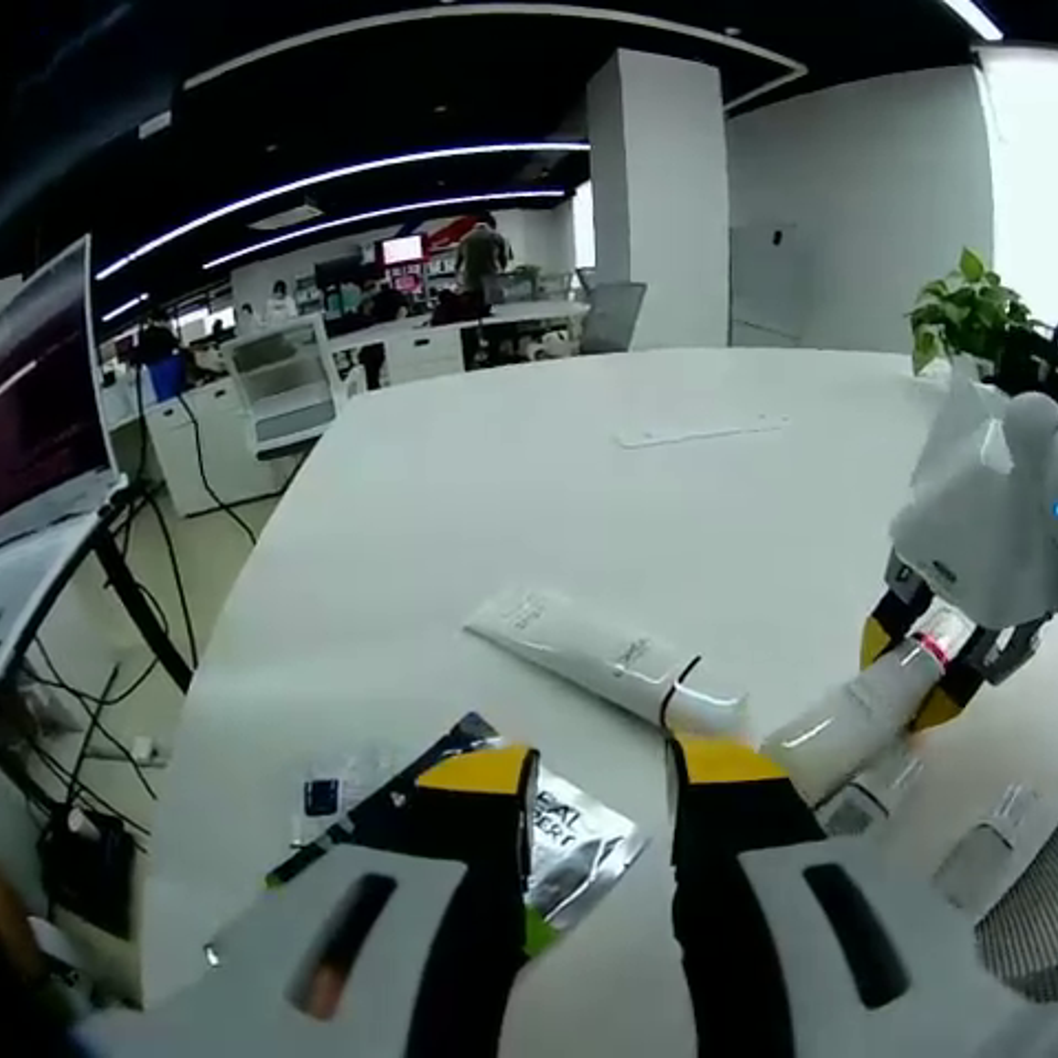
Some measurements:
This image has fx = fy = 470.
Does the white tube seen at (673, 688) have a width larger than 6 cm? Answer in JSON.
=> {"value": false}
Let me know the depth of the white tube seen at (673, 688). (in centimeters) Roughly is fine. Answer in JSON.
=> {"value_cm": 22}
